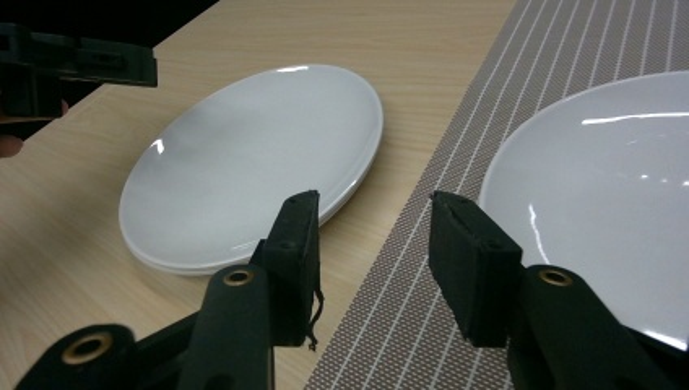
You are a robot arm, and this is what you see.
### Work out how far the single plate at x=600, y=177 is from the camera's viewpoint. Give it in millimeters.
Roughly 188 millimeters

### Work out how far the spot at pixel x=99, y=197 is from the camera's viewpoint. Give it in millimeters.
Roughly 313 millimeters

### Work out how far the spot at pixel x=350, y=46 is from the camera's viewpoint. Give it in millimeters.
Roughly 367 millimeters

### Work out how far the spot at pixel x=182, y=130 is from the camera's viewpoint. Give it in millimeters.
Roughly 313 millimeters

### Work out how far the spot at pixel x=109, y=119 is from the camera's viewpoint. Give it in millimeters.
Roughly 414 millimeters

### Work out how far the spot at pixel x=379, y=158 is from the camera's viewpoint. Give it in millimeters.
Roughly 248 millimeters

